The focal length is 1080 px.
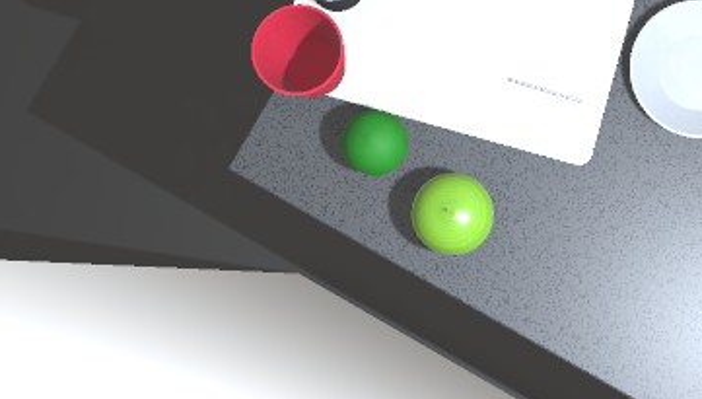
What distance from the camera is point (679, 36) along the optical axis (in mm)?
1078

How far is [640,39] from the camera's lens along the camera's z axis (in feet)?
3.501

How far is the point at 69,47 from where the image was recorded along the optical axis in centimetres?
190.6

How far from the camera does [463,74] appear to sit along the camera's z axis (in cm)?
111.6

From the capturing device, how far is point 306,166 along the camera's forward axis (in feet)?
3.736

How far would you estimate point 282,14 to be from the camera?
107.4cm
